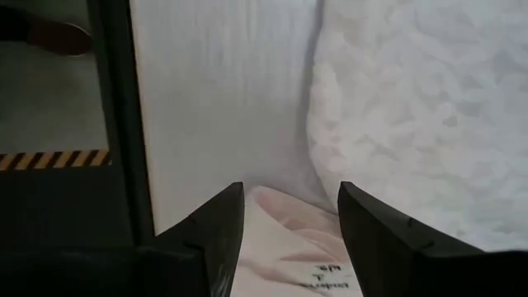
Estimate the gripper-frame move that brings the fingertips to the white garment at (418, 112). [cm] 8.1 to the right, 2.0 up, 6.3 forward
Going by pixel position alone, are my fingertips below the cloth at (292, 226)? no
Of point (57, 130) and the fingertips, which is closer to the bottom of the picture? the fingertips
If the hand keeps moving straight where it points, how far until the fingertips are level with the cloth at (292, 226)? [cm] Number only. 3.8
